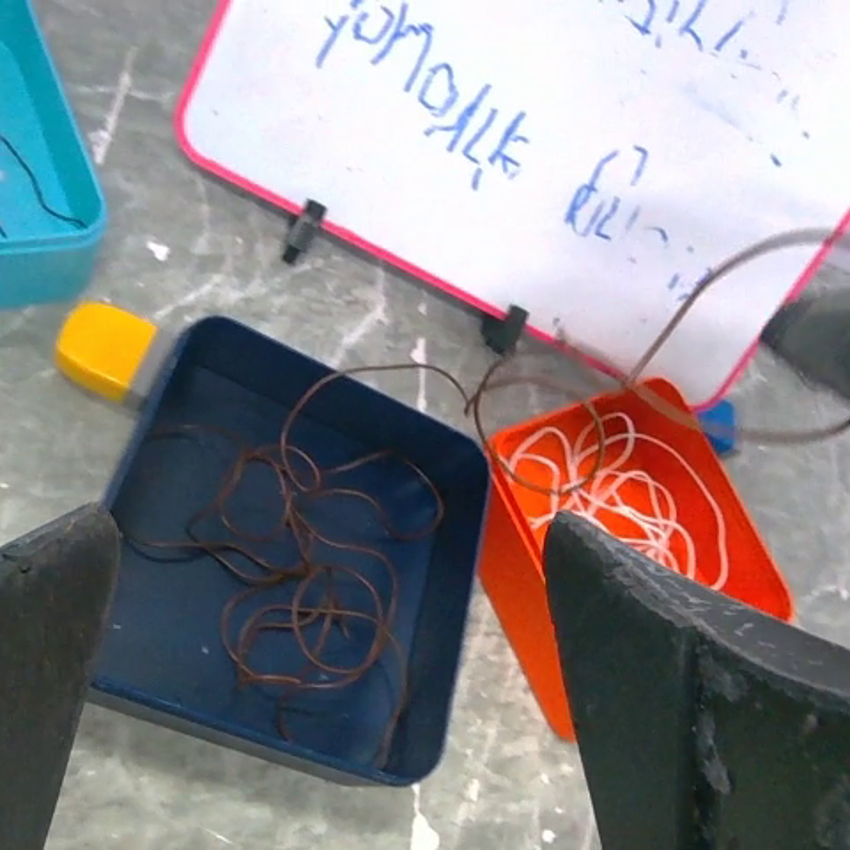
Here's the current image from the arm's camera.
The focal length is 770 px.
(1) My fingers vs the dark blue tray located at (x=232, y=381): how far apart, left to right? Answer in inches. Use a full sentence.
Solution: In the left-right direction, the dark blue tray located at (x=232, y=381) is displaced from the claw by 2.7 inches to the left.
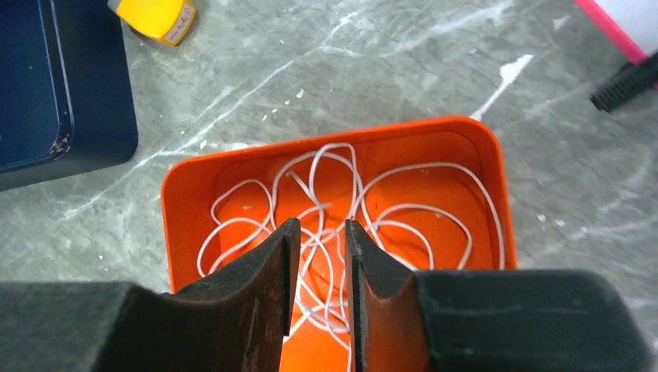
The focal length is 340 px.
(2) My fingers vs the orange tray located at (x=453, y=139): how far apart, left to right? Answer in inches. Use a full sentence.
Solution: In the left-right direction, the orange tray located at (x=453, y=139) is displaced from the claw by 3.1 inches to the right.
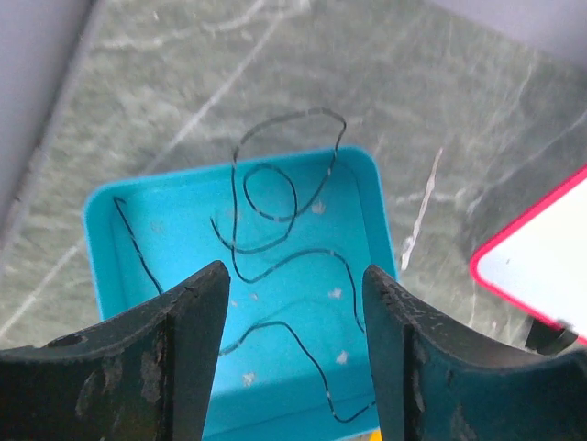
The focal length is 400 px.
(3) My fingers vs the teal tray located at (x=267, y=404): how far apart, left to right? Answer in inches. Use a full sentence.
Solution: In the left-right direction, the teal tray located at (x=267, y=404) is displaced from the claw by 1.0 inches to the left.
